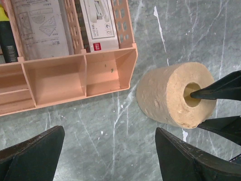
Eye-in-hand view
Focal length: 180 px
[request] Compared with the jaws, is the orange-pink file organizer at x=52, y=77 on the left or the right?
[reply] left
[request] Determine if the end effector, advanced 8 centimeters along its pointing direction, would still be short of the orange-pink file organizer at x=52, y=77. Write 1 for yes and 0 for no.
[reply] 1
